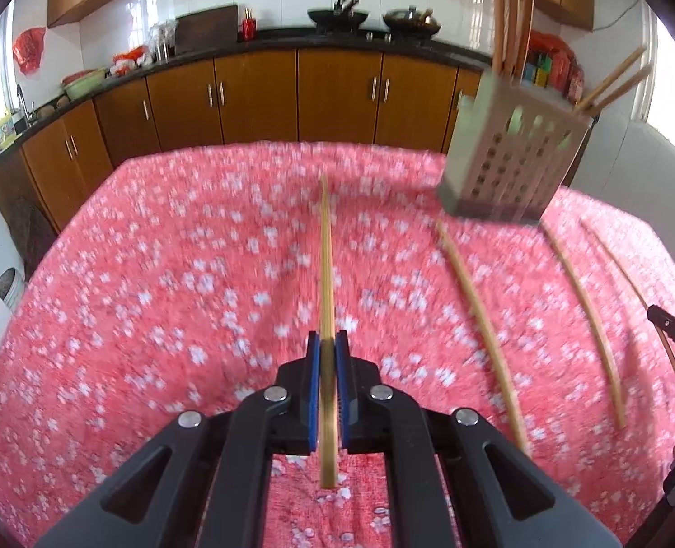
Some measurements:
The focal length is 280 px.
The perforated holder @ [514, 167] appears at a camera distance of 8.1 inches.
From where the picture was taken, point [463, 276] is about 7.9 inches away.
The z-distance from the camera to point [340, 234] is 8.8 inches.
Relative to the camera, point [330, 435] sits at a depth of 3.9 inches.
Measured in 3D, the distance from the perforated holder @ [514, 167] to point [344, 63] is 45.3 inches.
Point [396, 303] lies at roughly 7.2 inches from the camera.
